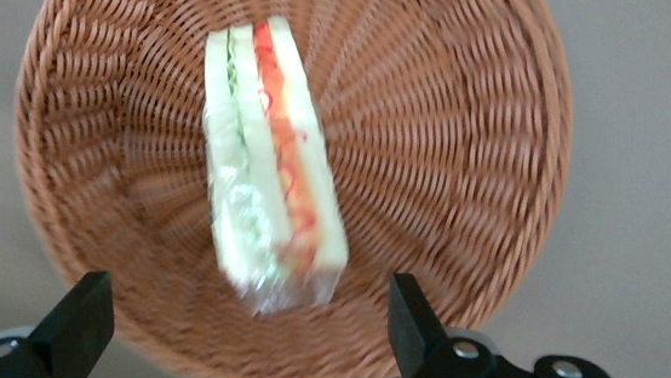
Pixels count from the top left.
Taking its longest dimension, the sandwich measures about 159 millimeters.
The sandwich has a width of 61 millimeters.
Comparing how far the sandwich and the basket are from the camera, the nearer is the sandwich.
